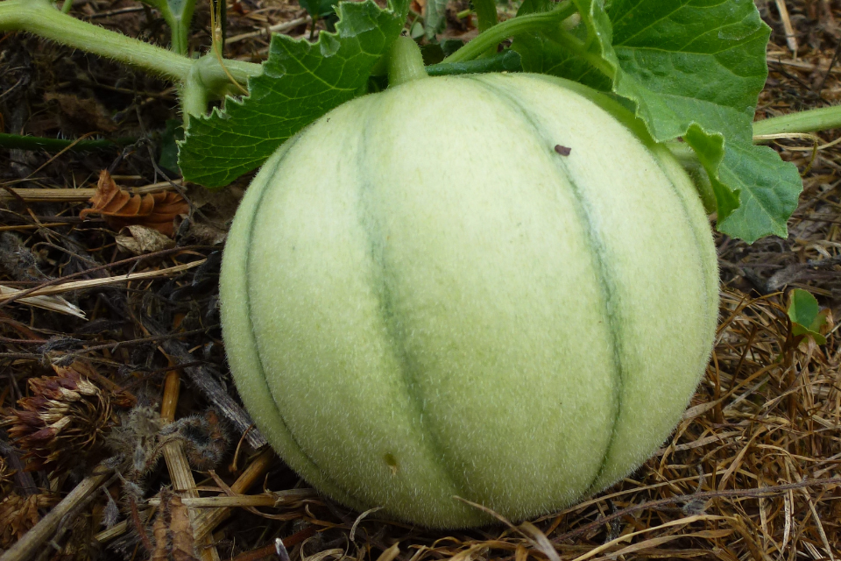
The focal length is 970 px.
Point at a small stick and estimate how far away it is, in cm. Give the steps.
Position in the image: (210, 387)
Endpoints: (147, 319), (264, 445)
Span in the image = sqrt((264 - 147)^2 + (445 - 319)^2) = 172 px
Physical span ≈ 5.7 cm
Depth = focal length * physical span / span in the image = 970 * 5.7 / 172 = 32.1 cm
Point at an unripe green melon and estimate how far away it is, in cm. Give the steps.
Position in the image: (469, 299)
Endpoints: (224, 323), (715, 271)
Span in the image = sqrt((715 - 224)^2 + (323 - 271)^2) = 494 px
Physical span ≈ 12.7 cm
Depth = focal length * physical span / span in the image = 970 * 12.7 / 494 = 24.9 cm
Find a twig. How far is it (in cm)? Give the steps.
Position in the image: (246, 500)
Endpoints: (146, 503), (314, 496)
Span in the image = sqrt((314 - 146)^2 + (503 - 496)^2) = 168 px
Physical span ≈ 5.1 cm
Depth = focal length * physical span / span in the image = 970 * 5.1 / 168 = 29.4 cm
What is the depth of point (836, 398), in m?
0.342
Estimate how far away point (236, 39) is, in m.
0.433
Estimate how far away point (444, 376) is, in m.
0.241
